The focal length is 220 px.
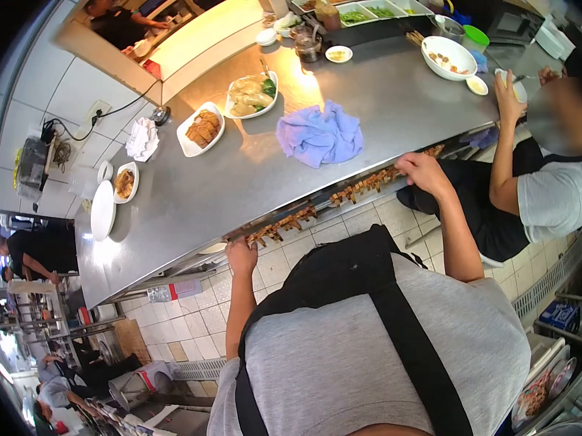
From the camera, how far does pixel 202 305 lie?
1.50 m

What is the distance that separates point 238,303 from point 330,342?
12.83 inches

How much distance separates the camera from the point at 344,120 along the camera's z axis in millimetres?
471

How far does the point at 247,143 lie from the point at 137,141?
17.04 inches

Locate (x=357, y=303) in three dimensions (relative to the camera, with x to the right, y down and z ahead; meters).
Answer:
(0.069, 0.090, 0.215)

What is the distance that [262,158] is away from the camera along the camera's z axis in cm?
54.5

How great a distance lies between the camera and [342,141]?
46.7cm

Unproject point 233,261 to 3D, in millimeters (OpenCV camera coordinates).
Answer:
(-147, 111, 552)

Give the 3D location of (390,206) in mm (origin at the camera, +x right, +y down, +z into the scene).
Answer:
(574, -74, 1197)

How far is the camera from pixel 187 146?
0.56 meters

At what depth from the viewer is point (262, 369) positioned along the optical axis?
197mm

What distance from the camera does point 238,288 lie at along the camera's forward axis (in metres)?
0.49

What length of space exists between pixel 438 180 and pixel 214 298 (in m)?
1.57

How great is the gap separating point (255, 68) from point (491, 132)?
85.4 centimetres

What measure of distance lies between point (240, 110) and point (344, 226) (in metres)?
0.92

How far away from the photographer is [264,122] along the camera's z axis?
555mm

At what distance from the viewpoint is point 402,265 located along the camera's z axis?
0.23 m

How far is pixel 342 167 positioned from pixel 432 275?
0.33 meters
